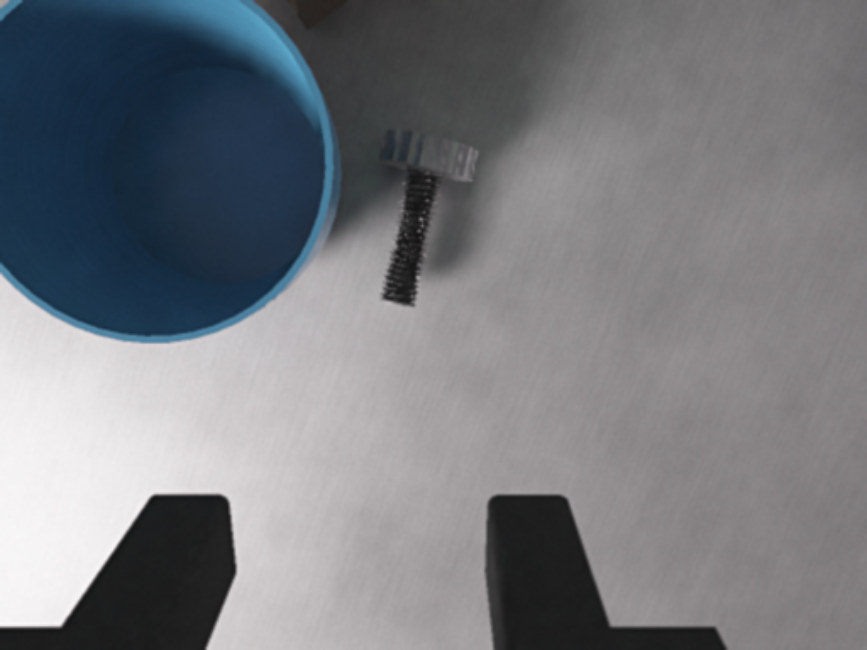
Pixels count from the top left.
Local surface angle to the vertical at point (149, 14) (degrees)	4 degrees
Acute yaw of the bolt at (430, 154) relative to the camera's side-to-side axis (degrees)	78 degrees
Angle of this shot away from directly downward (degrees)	9 degrees
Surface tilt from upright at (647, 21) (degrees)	90 degrees
